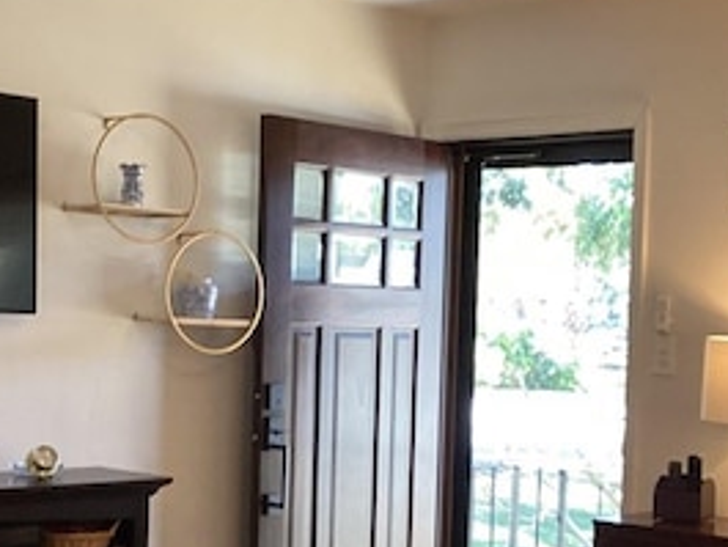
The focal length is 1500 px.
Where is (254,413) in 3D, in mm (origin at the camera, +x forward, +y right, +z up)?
(5434, -397, -509)

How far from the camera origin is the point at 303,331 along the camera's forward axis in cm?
549

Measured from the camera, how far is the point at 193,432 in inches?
211

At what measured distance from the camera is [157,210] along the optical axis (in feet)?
17.0

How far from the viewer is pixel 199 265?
535 cm

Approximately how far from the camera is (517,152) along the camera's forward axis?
5928mm

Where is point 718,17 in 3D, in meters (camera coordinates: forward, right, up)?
(5.15, 1.22, 0.87)

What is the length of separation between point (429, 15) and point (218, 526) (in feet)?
7.24

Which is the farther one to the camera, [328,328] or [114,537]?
[328,328]

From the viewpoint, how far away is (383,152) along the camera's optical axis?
571 centimetres

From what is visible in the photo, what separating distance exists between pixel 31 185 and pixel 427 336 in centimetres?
177

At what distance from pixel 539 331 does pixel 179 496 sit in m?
1.58

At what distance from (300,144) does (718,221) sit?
150cm

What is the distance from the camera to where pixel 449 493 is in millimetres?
6042

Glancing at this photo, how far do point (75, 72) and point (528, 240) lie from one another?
192 cm

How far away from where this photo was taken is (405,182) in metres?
5.82

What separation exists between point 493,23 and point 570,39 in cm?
40

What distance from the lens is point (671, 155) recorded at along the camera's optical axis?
5261 millimetres

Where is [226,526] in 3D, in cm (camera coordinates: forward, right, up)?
(546, -50, -92)

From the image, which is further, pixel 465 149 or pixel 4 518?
pixel 465 149
